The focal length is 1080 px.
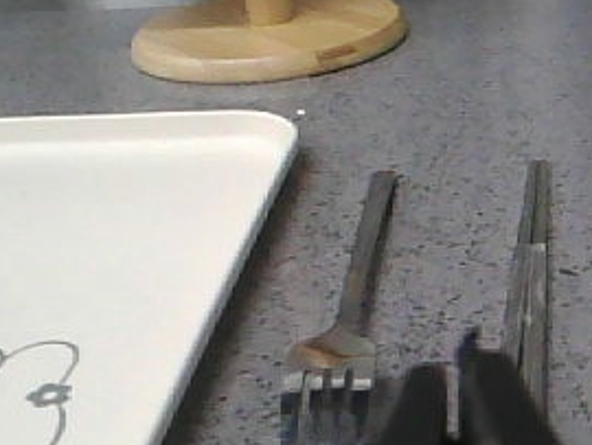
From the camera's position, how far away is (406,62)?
54.6 centimetres

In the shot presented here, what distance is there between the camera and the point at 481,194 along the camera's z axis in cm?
39.7

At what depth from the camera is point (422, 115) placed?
478mm

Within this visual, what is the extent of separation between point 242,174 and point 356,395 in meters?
0.175

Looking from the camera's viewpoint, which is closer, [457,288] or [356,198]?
[457,288]

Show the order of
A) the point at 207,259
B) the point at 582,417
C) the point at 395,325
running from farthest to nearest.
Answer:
the point at 207,259
the point at 395,325
the point at 582,417

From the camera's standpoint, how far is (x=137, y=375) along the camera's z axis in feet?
1.036

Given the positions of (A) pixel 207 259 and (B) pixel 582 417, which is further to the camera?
(A) pixel 207 259

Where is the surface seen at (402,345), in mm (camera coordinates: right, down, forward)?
(31, 36, 315)

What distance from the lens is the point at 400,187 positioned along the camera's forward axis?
41.2cm

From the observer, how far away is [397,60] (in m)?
0.551

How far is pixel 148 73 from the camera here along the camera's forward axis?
22.44 inches

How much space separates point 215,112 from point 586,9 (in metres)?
0.252

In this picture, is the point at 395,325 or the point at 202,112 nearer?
the point at 395,325

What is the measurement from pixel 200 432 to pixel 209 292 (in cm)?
4.9

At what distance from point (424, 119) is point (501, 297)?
6.18 inches

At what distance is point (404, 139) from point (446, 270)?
11.5 cm

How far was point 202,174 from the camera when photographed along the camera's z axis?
43.8 cm

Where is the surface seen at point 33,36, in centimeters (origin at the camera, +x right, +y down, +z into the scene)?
(-15.3, -11.0, 65.8)

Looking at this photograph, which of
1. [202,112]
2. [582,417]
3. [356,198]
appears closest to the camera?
[582,417]

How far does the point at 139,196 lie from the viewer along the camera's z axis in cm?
42.6

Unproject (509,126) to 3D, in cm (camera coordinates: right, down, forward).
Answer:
(9.1, -4.1, 45.3)

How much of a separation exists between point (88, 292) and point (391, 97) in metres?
0.194
